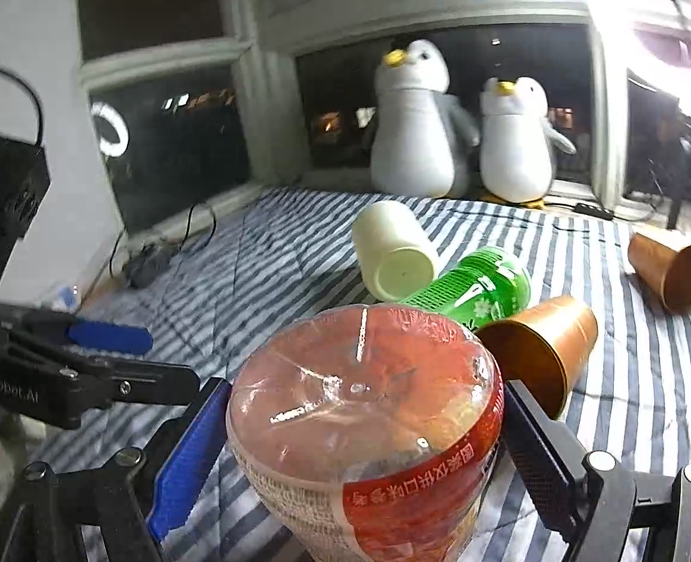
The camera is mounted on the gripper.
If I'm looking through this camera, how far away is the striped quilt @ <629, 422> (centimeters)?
Roughly 18 centimeters.
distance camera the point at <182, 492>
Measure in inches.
It's 3 inches away.
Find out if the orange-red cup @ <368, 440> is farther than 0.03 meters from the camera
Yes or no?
yes
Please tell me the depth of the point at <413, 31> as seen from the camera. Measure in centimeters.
57 centimeters.
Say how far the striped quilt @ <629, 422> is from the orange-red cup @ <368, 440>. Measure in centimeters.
Estimated: 22 centimeters.
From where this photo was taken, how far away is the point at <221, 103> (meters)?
0.78 meters, roughly.
